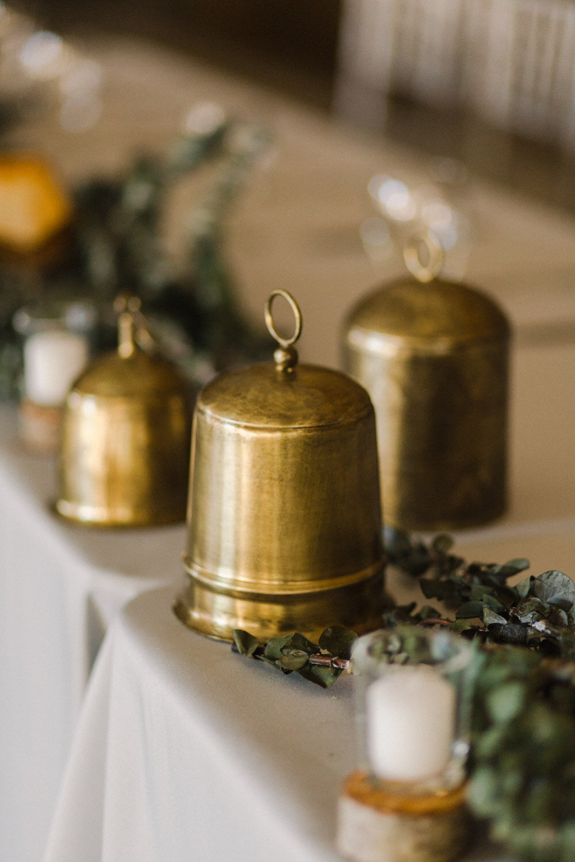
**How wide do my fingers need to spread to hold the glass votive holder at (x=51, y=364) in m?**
0.049

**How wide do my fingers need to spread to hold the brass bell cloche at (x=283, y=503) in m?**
0.112

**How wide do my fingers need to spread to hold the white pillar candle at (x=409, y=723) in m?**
0.042

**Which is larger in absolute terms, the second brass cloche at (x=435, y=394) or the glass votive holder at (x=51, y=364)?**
second brass cloche

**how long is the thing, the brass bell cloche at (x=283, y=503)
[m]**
0.201

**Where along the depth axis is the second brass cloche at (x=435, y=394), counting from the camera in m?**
1.128

